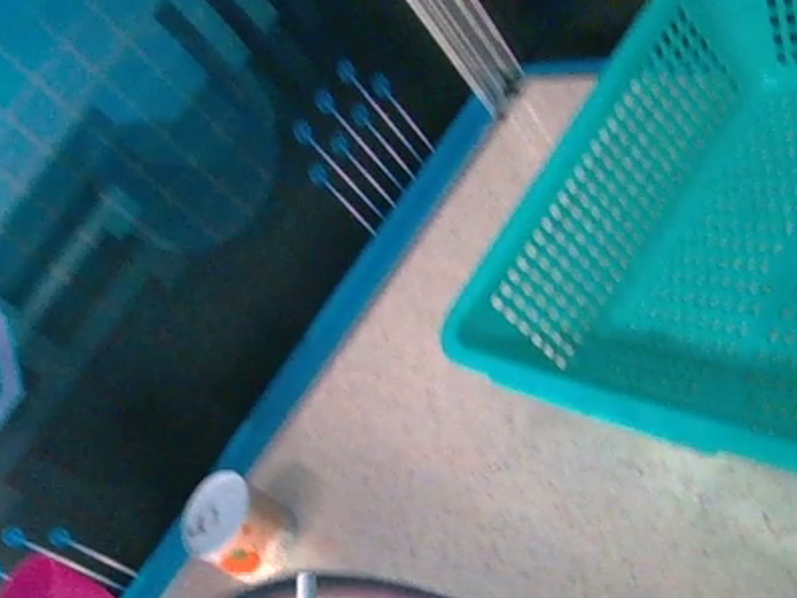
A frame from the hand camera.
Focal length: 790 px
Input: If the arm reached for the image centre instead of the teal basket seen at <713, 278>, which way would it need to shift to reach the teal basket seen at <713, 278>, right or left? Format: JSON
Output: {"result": "right"}
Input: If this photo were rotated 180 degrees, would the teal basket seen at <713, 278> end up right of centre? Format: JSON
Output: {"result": "no"}
